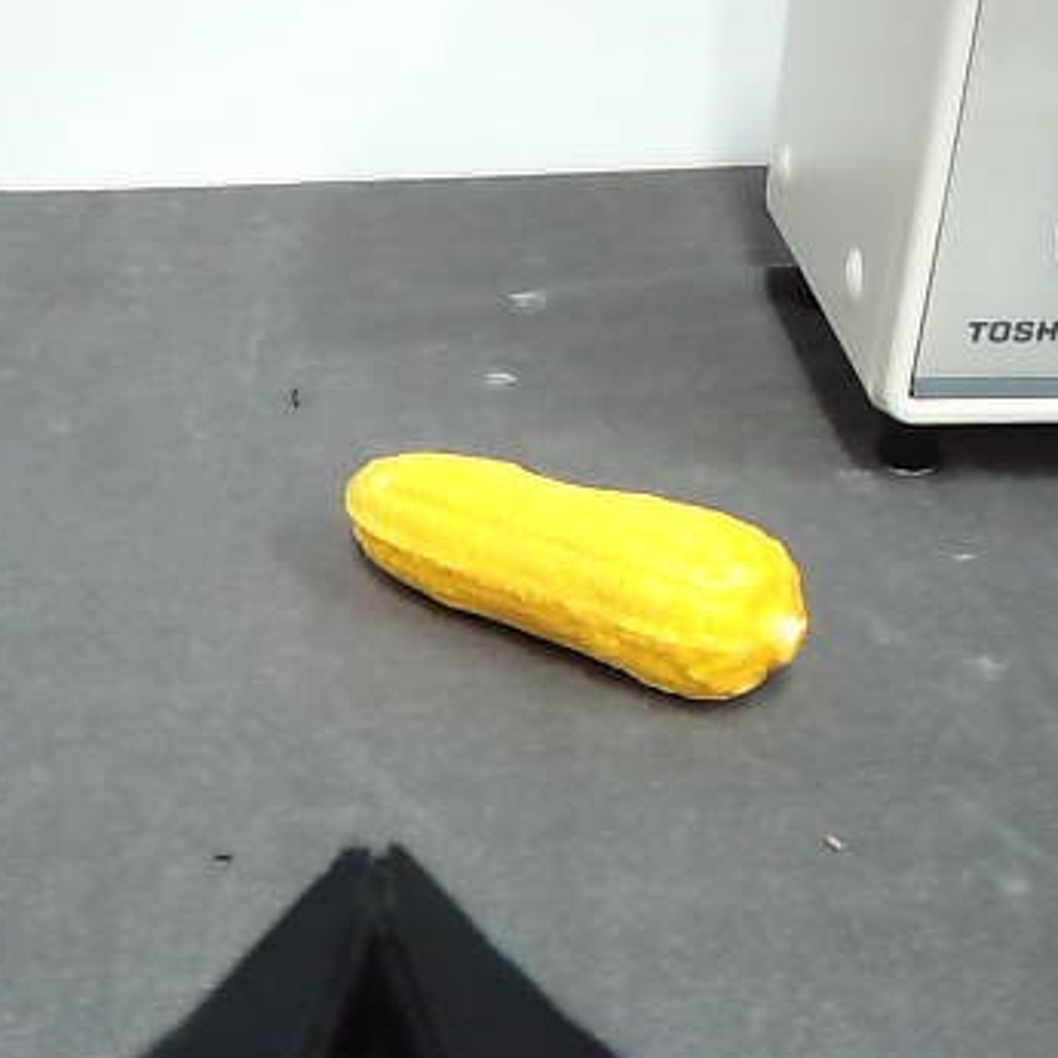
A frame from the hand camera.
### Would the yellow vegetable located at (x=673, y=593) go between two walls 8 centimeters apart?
Yes.

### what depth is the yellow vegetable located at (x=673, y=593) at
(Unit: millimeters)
The yellow vegetable located at (x=673, y=593) lies at roughly 329 millimeters from the camera.

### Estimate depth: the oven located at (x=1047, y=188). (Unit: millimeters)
The oven located at (x=1047, y=188) appears at a camera distance of 377 millimeters.

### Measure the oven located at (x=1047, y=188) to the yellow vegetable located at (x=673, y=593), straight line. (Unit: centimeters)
The oven located at (x=1047, y=188) and the yellow vegetable located at (x=673, y=593) are 16.3 centimeters apart.

